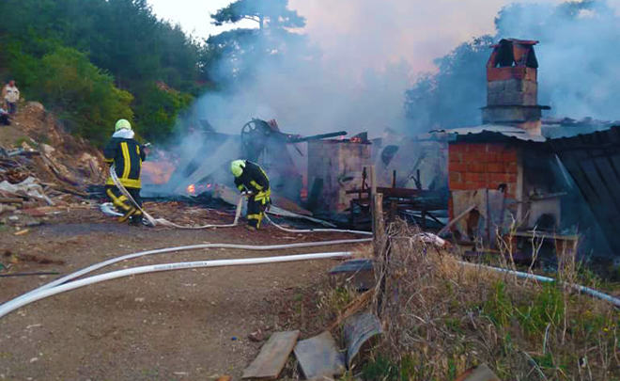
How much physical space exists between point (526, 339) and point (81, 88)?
61.8ft

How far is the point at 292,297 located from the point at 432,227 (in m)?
5.72

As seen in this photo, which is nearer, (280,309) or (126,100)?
(280,309)

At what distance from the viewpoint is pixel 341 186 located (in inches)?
559

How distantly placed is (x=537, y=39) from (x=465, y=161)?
50.7 feet

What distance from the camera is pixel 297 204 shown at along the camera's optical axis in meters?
14.3

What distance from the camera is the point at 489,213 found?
7301 millimetres

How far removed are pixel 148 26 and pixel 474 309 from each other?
30.5 m

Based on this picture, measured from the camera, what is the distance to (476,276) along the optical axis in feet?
14.8

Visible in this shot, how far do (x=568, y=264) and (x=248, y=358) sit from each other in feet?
8.31

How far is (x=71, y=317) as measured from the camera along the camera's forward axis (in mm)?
4691

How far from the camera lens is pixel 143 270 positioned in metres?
5.58

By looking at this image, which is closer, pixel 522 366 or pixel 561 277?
pixel 522 366

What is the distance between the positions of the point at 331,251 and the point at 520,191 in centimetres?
255

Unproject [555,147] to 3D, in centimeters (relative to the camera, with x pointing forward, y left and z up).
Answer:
(689, -296, 52)

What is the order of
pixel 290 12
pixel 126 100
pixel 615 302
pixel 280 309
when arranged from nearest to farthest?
pixel 615 302
pixel 280 309
pixel 126 100
pixel 290 12

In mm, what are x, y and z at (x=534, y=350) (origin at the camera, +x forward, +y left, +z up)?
(3852, -1508, -1075)

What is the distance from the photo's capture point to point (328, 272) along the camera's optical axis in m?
5.51

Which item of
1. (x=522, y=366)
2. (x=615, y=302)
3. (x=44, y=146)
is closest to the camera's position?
(x=522, y=366)

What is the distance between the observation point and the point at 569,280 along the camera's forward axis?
4.28 m

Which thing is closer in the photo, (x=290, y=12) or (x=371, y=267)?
(x=371, y=267)

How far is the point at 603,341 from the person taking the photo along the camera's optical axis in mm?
3848

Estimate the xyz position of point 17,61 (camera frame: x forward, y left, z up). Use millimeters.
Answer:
(22547, 11528, 5070)
